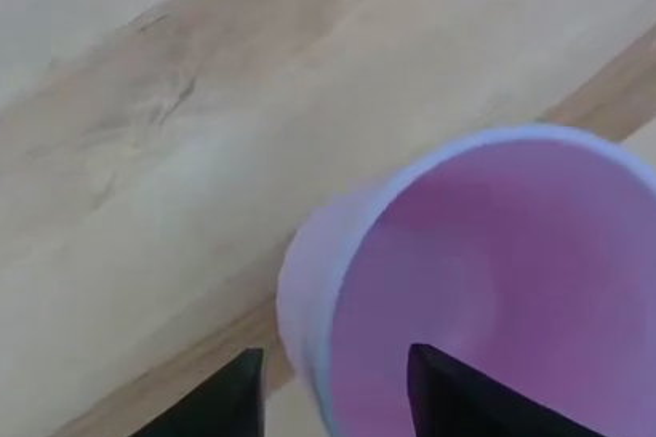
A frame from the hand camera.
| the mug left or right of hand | Right. |
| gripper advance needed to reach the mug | 2 in. |
